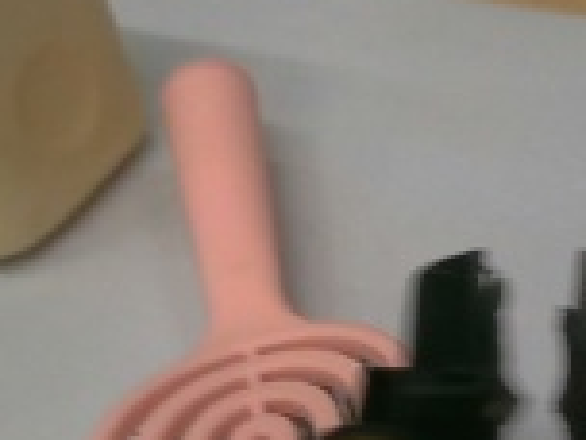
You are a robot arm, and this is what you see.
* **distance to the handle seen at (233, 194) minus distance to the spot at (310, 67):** -8.9 centimetres
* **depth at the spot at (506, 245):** 24.3 centimetres
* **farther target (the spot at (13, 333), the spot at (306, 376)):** the spot at (13, 333)
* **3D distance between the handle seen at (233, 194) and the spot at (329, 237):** 3.6 centimetres
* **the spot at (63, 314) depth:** 25.9 centimetres
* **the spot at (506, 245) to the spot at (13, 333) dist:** 14.5 centimetres
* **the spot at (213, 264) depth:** 22.8 centimetres
